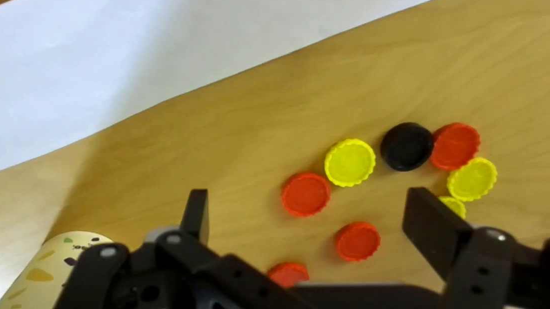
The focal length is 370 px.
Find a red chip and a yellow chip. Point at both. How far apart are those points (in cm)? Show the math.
Red chip: pixel (456, 137), depth ≈ 23.3 cm
Yellow chip: pixel (350, 161), depth ≈ 23.1 cm
Offset in the image plane ≈ 7.0 cm
Depth offset = 23.3 - 23.1 = 0.2 cm
Straight-line distance = sqrt(offset in the image plane^2 + depth offset^2) = sqrt(7.0^2 + 0.2^2) = 7.0 cm
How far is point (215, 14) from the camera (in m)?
0.187
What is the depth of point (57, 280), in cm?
19.7
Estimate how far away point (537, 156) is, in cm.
25.3
